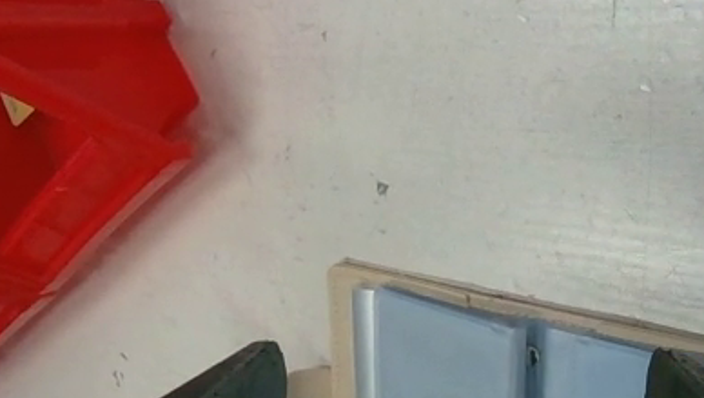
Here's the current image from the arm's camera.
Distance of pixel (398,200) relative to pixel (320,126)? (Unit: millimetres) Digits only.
39
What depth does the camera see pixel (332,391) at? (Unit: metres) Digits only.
0.293
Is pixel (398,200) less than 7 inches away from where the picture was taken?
No
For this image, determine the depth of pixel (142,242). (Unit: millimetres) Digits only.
354
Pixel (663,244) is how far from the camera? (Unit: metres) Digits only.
0.199
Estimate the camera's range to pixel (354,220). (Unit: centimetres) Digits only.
27.1
